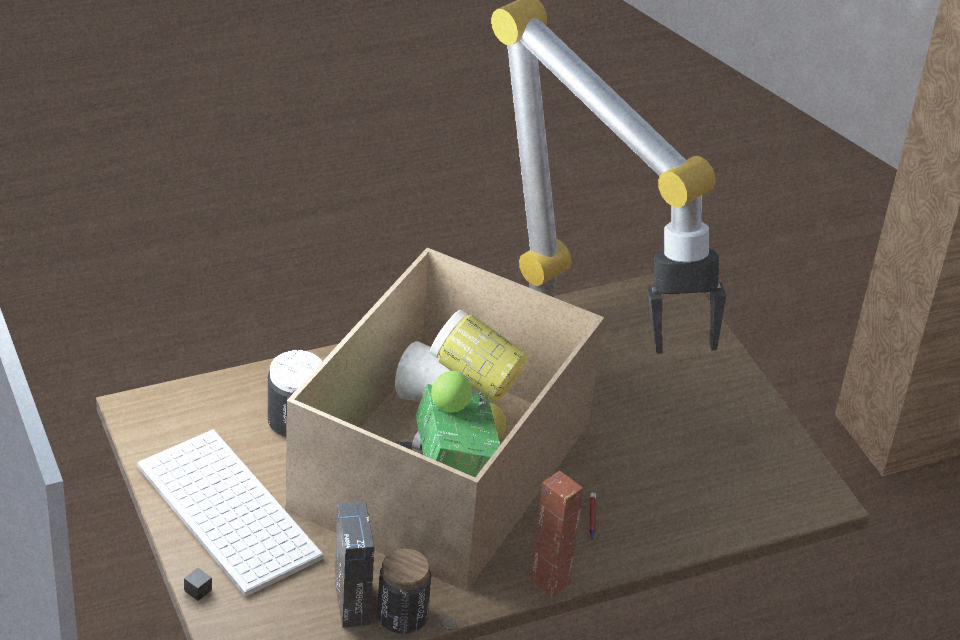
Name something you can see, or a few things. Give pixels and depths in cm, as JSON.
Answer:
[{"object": "box", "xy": [457, 434], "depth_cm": 289.8}]

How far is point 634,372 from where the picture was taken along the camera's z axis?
3241mm

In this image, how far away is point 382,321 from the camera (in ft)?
9.902

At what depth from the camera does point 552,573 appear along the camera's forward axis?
2844 millimetres

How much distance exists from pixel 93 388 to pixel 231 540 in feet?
5.528

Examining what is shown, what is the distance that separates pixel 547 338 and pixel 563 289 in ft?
5.885

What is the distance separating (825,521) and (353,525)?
0.744 metres

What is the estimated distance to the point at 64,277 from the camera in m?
4.763

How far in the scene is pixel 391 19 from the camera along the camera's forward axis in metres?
5.694

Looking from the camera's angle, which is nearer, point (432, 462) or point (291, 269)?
point (432, 462)

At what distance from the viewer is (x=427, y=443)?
2925 millimetres

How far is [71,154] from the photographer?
512.2 centimetres

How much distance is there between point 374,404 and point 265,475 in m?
0.213

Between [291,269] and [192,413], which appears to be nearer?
[192,413]

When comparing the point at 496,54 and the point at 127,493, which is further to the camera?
the point at 496,54

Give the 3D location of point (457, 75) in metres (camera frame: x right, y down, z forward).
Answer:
(-0.061, -0.663, 5.508)

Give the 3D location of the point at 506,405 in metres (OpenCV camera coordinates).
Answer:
(0.041, 0.133, 3.158)

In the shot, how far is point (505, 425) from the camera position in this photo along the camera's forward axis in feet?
10.066
